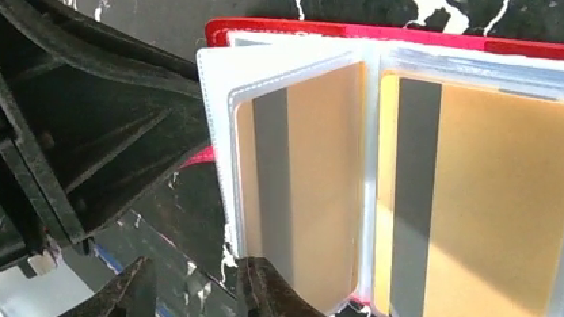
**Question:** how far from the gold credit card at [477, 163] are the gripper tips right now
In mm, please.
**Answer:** 80

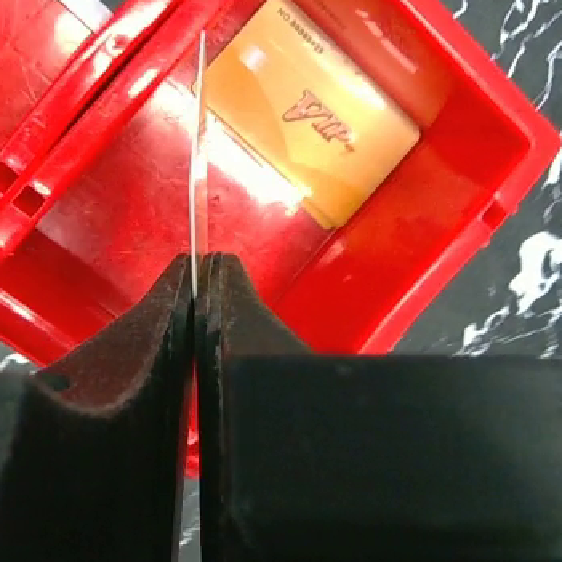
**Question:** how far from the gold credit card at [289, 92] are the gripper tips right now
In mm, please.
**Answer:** 123

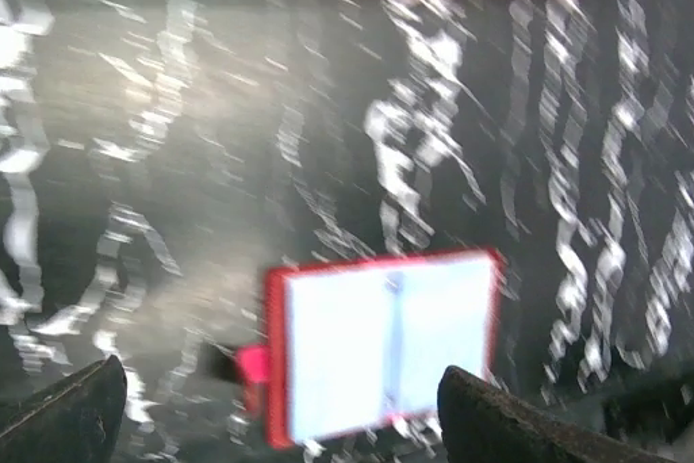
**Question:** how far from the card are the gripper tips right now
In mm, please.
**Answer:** 166

